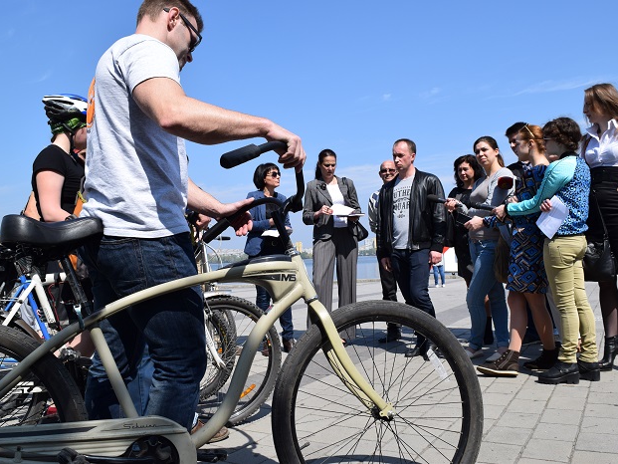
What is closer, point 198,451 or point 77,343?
point 198,451

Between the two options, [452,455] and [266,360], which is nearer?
[452,455]

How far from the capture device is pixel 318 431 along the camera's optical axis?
11.5 ft

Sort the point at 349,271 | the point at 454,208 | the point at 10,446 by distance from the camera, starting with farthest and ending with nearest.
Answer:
the point at 349,271
the point at 454,208
the point at 10,446

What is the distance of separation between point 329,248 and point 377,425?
4.51m

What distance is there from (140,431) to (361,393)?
0.89 m

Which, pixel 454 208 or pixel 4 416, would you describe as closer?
pixel 4 416

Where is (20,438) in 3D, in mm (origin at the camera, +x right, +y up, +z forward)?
(-1019, -730, 2354)

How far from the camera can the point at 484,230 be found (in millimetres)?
6041

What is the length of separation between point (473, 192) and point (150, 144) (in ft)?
15.1

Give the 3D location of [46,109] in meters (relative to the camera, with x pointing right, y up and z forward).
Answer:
(-1.60, 0.75, 4.06)

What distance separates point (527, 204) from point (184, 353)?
3.43 m

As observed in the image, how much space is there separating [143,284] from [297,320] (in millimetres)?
7462

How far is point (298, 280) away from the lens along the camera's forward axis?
8.76 feet

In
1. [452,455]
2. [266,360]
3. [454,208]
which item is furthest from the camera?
[454,208]

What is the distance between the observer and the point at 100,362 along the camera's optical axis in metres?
2.70

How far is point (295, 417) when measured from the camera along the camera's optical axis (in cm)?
260

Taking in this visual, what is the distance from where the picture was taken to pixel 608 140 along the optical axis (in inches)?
203

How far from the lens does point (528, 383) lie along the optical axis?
16.3ft

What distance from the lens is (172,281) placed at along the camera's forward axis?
238 cm

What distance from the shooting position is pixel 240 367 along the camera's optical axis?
253 centimetres

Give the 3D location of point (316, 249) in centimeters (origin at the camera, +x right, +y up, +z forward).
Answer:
(9, -19, 733)

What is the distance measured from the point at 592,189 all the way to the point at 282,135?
3.68 meters
